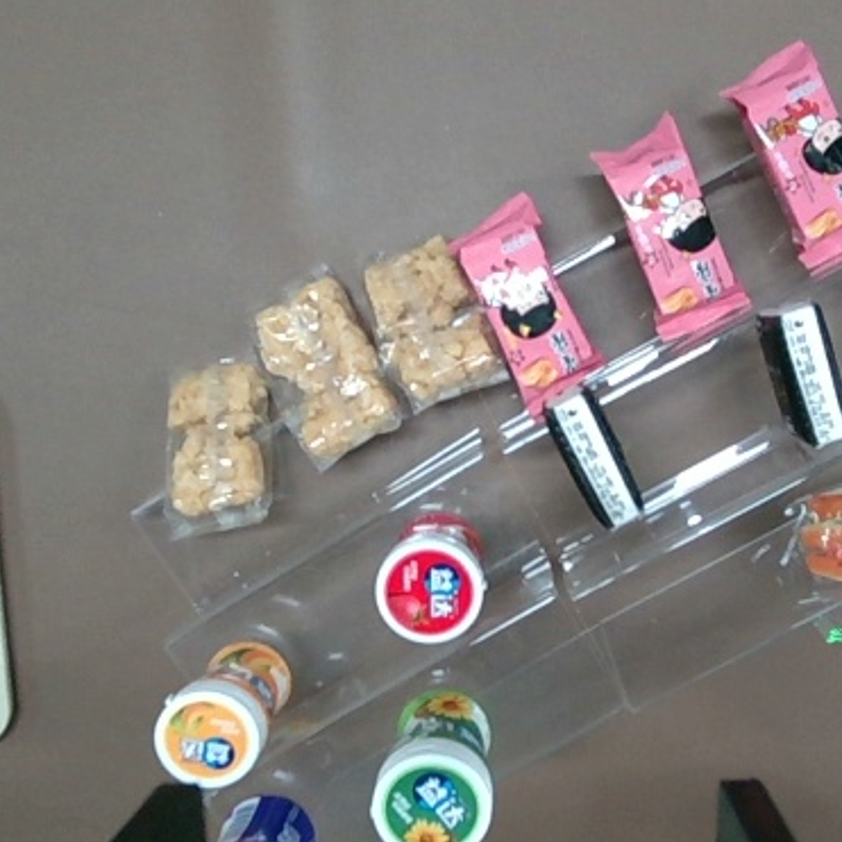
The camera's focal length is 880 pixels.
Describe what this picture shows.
Seen from above, pink snack packets, clear-wrapped crumbly snacks, small black and white packages and colourful round-lidded containers are laid out around clear plastic trays.
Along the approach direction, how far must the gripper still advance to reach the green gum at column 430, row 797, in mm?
227 mm
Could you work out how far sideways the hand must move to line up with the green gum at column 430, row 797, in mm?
Left: 35 mm
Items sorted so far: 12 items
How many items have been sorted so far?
So far, 12 items have been sorted.
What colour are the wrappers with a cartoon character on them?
Pink
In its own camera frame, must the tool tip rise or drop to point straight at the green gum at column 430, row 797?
Down
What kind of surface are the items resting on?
They are on a plain grey-brown surface, some of them in or on clear plastic trays.
